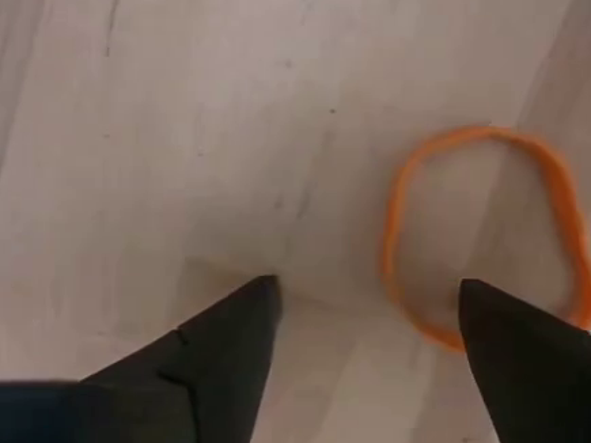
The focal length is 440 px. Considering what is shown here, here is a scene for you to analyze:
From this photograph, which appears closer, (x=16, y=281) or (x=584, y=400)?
(x=584, y=400)

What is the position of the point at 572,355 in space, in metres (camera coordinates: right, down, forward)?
(0.042, 0.020, 0.063)

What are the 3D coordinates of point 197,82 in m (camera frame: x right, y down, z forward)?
(-0.022, -0.031, 0.101)

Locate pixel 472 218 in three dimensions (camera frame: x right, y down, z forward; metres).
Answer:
(0.044, -0.001, 0.106)

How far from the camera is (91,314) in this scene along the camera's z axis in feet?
0.363

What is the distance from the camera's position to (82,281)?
10.9 centimetres

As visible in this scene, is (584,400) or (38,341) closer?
(584,400)

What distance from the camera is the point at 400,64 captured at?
3.93 inches

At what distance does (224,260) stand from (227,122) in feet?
0.106

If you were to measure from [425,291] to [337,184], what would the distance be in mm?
35

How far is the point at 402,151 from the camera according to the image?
0.339 feet

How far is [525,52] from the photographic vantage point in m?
0.099

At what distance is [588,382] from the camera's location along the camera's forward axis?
0.187ft

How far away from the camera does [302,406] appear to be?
0.375ft

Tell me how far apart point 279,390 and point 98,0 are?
100 mm

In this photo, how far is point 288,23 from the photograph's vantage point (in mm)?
99

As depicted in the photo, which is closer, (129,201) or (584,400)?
(584,400)

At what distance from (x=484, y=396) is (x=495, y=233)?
0.039 metres

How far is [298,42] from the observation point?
3.92 inches

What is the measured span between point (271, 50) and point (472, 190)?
0.190 feet

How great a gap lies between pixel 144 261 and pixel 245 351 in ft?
0.133
